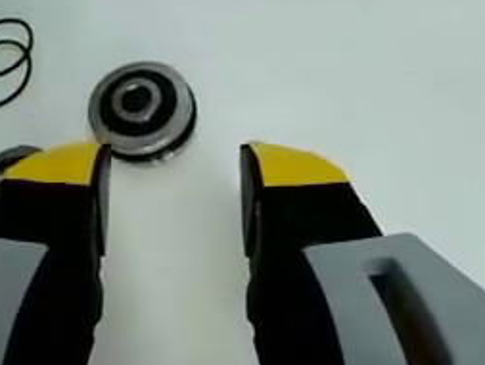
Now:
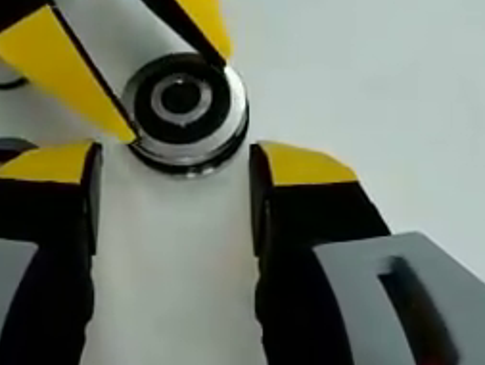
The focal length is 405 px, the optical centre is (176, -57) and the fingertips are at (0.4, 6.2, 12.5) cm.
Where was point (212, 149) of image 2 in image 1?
[166, 139]
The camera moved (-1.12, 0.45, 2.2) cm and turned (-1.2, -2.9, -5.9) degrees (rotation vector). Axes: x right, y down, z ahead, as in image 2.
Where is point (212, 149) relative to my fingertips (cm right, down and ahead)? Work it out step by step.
Match in image 1: (166, 139)
Lens distortion: too large to triangulate
Estimated depth ≈ 11.0 cm
Right of the camera ≈ 1.1 cm
Down from the camera ≈ 6.2 cm
Offset = (right, down, depth) − fingertips = (1.1, 6.2, 11.0) − (0.4, 6.2, 12.5) = (0.7, 0.0, -1.5) cm
Would closing now pinch that exact spot? yes
